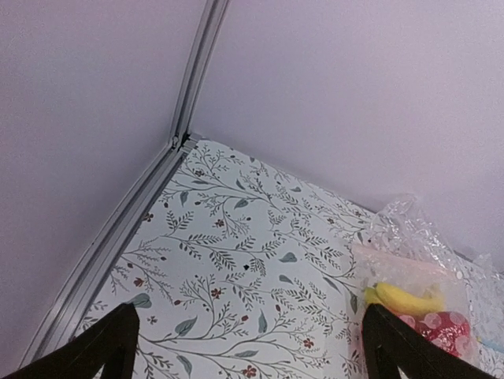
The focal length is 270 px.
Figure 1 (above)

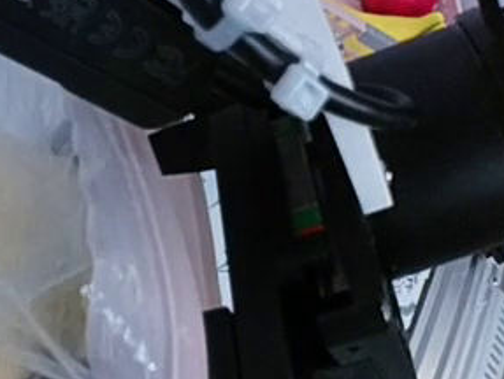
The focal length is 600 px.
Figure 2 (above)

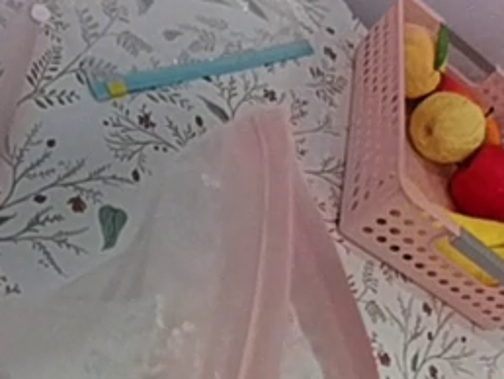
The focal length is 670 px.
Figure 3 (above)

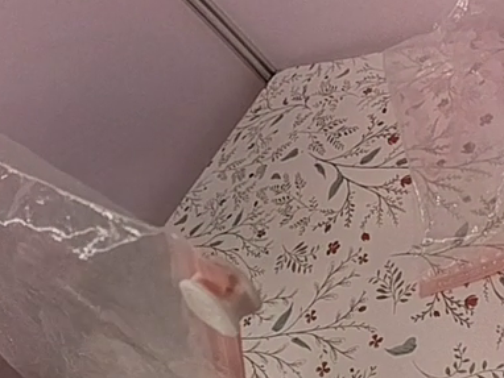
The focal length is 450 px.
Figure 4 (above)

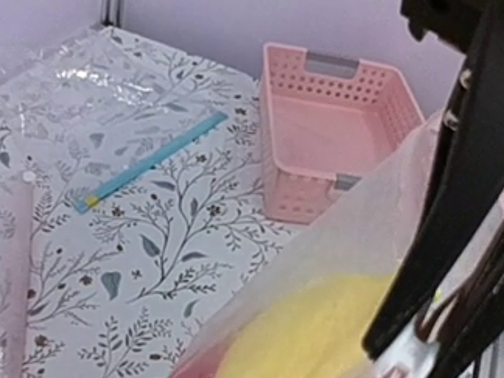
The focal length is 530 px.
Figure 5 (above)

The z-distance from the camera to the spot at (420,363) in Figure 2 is 47.6 cm.
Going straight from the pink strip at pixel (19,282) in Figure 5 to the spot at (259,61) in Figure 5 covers 56.2 cm.
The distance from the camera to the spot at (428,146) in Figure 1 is 47.2 cm.
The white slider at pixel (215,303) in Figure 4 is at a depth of 13.4 cm.
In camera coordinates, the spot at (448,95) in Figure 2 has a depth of 12.8 cm.
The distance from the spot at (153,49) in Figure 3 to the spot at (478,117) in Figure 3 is 32.2 cm.
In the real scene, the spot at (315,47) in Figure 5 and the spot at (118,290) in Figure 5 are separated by 52.0 cm, point to point.
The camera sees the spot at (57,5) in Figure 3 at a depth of 48.8 cm.
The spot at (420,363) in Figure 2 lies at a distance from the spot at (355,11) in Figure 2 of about 35.3 cm.
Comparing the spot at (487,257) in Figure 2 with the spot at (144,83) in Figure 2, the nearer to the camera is the spot at (144,83) in Figure 2.
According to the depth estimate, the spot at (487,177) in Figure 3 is 61.7 cm from the camera.
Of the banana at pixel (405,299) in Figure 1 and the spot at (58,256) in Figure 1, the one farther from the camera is the banana at pixel (405,299) in Figure 1.
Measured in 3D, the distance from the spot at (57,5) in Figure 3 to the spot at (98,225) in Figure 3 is 19.4 cm.
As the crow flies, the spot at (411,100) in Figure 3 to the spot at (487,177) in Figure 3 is 11.1 cm.
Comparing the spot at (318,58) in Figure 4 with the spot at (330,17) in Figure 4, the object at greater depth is the spot at (318,58) in Figure 4.
